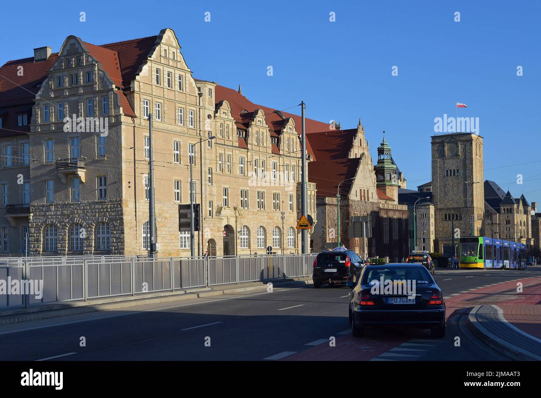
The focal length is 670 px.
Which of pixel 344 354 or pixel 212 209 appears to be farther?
pixel 212 209

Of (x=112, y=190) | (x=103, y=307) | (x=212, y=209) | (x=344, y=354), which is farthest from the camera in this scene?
(x=212, y=209)

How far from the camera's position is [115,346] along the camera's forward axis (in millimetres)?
12625

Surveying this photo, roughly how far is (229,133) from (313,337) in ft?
189

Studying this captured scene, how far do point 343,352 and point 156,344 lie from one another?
3694 mm

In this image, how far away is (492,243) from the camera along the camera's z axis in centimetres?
6500

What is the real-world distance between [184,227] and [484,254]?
3689cm

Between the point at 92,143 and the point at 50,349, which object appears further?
the point at 92,143

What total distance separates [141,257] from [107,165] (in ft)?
82.9

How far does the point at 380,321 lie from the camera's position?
12.5 m

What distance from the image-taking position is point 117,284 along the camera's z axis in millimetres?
25109

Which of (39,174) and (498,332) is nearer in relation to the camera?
(498,332)

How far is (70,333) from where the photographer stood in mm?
15352

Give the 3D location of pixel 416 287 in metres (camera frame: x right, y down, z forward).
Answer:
(2.75, 1.66, 12.69)

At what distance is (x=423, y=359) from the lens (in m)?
10.5

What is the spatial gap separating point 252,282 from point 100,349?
23696 millimetres

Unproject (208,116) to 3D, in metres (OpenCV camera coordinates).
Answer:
(-5.96, -7.92, 64.81)

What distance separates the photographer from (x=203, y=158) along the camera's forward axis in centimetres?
6406

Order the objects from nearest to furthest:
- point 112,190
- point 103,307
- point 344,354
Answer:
point 344,354, point 103,307, point 112,190

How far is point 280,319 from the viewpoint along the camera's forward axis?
17.3 meters

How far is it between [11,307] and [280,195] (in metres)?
59.5

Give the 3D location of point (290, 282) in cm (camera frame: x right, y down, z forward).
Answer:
(110, 465, 3728)

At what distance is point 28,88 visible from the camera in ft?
210
